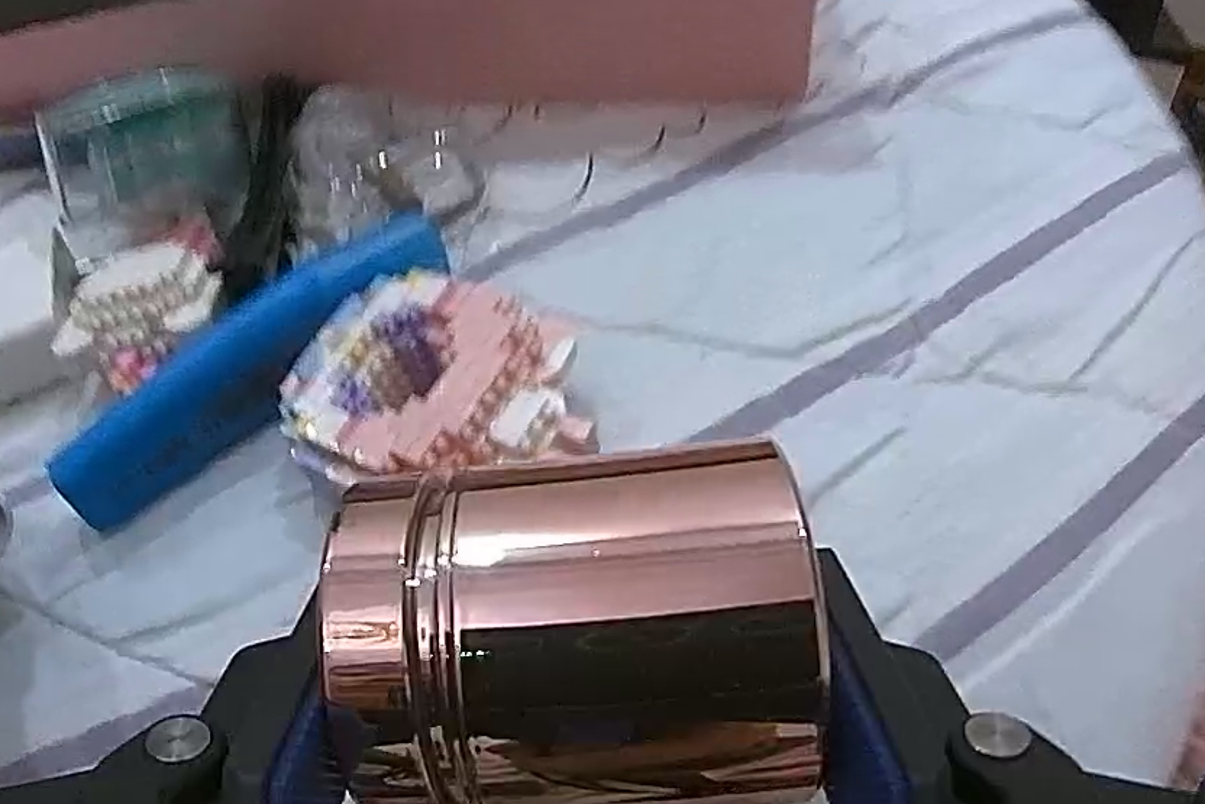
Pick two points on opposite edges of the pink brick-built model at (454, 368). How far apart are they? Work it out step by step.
Actual size ≈ 5.9 cm
Edge pixels: (281, 388), (572, 355)
Size in pixels = √((572 − 281)² + (388 − 355)²) = 293 px
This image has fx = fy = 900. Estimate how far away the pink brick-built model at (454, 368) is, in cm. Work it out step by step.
Distance from the camera = focal length × actual size / size in pixels = 900 × 5.9 / 293 = 18.1 cm
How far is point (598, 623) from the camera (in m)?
0.09
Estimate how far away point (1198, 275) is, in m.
0.19
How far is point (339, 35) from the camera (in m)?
0.24
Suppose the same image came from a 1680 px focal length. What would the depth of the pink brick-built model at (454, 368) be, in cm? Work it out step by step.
Distance from the camera = focal length × actual size / size in pixels = 1680 × 5.9 / 293 = 33.8 cm
